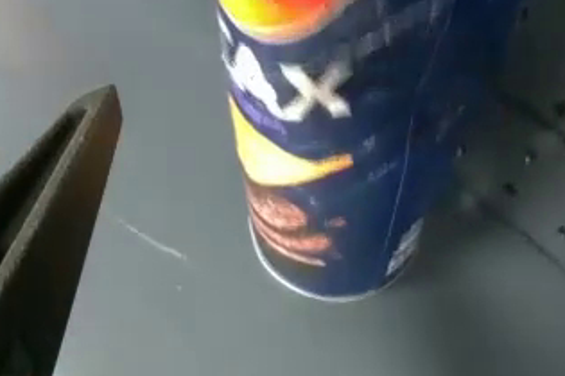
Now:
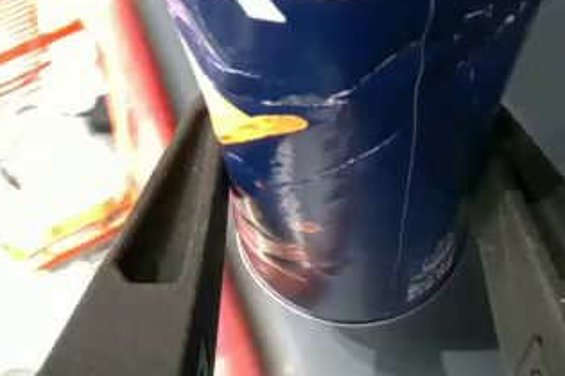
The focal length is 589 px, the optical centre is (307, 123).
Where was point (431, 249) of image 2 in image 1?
on the gripper
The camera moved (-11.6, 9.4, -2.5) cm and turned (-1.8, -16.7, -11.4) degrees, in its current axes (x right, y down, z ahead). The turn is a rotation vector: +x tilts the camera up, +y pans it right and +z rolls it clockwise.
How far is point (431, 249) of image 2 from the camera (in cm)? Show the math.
Same point in image 1: it moves with the camera, so can't triangulate
Depth ≈ 12.4 cm
